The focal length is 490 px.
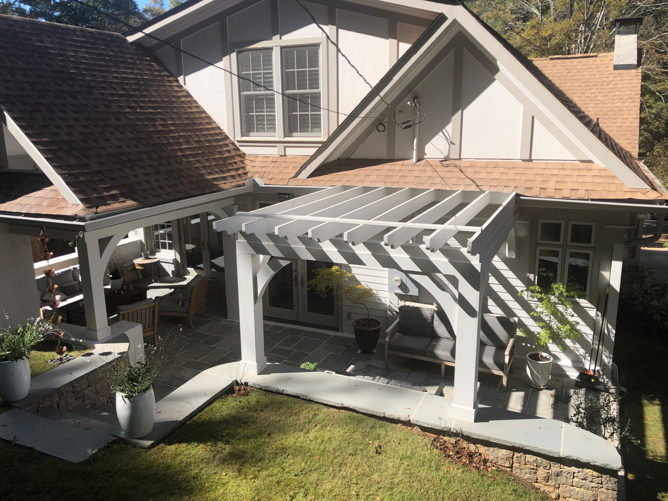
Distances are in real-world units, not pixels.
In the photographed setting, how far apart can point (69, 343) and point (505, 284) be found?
7532mm

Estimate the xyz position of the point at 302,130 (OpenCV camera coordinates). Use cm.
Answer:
(-68, -255, 1035)

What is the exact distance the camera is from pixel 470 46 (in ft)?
27.0

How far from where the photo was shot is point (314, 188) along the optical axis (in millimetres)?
9398

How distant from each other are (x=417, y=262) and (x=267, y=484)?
284 cm

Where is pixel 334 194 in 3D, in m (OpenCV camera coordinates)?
(0.01, -0.97, 8.35)

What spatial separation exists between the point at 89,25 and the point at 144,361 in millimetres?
28409

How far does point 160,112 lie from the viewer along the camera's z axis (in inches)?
391

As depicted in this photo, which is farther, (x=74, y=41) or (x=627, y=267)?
(x=627, y=267)

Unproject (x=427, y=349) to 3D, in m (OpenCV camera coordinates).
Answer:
(1.68, 1.80, 8.82)

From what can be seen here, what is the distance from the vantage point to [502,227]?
6609 mm

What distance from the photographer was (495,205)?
869cm

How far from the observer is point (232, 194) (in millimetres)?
9523

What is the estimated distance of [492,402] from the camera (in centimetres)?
796

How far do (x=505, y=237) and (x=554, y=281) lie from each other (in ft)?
8.89

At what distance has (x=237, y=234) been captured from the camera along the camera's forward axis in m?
6.56

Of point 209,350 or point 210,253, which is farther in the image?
point 210,253

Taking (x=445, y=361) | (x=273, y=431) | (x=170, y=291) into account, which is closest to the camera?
(x=273, y=431)

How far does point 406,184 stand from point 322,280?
272 cm

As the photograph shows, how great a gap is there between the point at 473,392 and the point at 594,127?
5.56 metres

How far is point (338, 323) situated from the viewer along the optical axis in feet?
35.4

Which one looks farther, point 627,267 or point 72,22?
point 72,22

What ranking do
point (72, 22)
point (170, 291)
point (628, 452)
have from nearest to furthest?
point (628, 452) < point (170, 291) < point (72, 22)
